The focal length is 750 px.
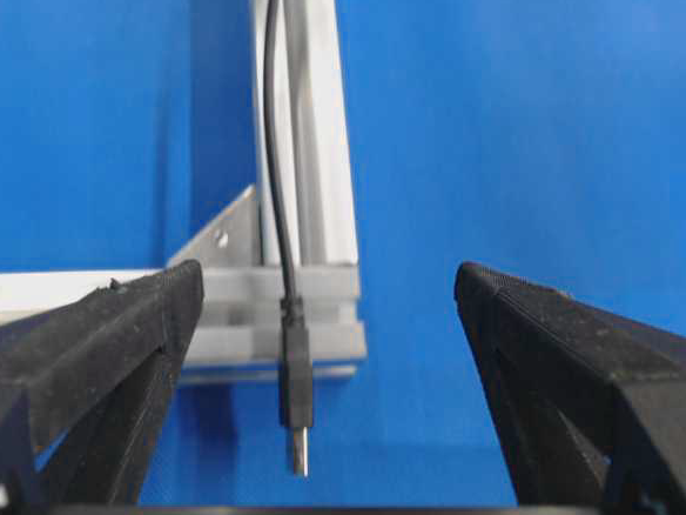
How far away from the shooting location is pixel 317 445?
0.24 meters

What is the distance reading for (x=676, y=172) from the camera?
1.015ft

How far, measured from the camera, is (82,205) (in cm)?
25.6

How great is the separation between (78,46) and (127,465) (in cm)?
21.1

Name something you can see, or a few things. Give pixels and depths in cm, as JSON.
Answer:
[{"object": "plug", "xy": [297, 387], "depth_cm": 20.4}]

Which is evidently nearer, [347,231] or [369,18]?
[347,231]

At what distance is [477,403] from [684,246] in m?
0.11

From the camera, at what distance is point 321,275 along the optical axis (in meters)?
0.23

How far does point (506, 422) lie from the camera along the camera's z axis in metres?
0.13

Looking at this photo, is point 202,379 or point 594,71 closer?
point 202,379

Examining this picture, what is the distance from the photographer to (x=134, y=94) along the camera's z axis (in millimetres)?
278

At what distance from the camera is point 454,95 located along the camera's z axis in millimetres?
306

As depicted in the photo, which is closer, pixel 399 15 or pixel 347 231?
pixel 347 231

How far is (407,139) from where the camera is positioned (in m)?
0.29

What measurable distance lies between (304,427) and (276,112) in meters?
0.11

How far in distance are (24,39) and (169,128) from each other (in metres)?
0.07

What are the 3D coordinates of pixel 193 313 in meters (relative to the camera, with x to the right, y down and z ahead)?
(-0.030, 0.011, 0.150)

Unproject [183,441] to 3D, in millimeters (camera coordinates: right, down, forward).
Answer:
(-49, 57, 231)
